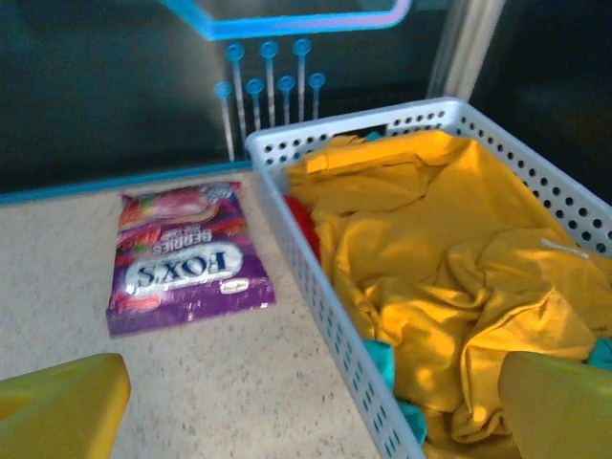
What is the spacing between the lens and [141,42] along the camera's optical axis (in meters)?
0.363

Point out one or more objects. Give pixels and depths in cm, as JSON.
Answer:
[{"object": "crumpled mustard t-shirt", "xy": [449, 249], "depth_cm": 28.2}]

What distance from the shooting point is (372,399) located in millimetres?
229

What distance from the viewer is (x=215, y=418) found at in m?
0.262

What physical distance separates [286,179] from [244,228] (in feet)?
0.251

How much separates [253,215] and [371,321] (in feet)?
0.665

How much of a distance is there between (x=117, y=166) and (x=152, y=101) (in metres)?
0.098

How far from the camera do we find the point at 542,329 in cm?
23.2

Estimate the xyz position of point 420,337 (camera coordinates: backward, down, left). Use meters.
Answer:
(-0.232, 0.064, -0.070)

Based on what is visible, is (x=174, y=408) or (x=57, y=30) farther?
(x=57, y=30)

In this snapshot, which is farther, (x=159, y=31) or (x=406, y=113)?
(x=406, y=113)

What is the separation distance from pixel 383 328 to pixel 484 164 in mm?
244

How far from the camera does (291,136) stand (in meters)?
0.369

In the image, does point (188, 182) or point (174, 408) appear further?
point (188, 182)

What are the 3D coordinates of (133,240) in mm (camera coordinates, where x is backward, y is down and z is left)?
(-336, 6, 157)

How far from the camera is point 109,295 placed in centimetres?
32.9

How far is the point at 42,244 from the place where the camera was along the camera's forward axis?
36.7 cm

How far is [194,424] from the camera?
0.260m
